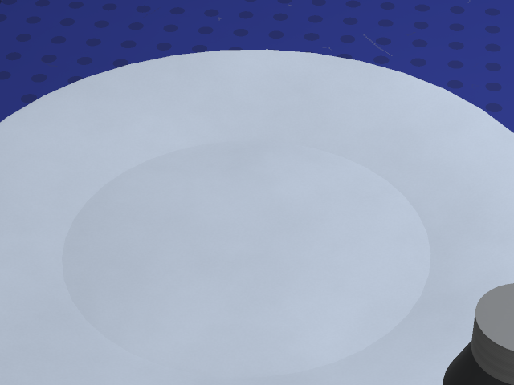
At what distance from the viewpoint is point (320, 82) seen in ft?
2.059

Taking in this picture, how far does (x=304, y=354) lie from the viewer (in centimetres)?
49.5

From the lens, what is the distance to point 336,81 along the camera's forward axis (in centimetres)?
62.7

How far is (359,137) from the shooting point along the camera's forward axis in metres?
0.603

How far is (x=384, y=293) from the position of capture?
20.56 inches

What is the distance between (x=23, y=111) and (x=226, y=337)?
168mm

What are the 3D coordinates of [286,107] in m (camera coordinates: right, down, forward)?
(0.014, -0.041, 0.620)

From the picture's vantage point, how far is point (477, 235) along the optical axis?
0.542 meters

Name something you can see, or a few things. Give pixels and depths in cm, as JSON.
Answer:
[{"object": "plate", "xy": [248, 224], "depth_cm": 55.8}]

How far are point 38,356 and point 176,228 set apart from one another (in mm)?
99

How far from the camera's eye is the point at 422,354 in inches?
19.10

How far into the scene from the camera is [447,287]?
52.0 centimetres

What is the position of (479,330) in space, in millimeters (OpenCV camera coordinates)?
(63, 39, 369)

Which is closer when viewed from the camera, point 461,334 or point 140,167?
point 461,334

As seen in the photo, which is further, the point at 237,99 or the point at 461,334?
the point at 237,99

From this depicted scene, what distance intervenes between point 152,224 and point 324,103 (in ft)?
0.371

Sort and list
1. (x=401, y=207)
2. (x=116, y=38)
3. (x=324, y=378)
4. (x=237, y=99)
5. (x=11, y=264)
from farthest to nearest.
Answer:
(x=116, y=38)
(x=237, y=99)
(x=401, y=207)
(x=11, y=264)
(x=324, y=378)

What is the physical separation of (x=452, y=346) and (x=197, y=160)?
0.545 ft
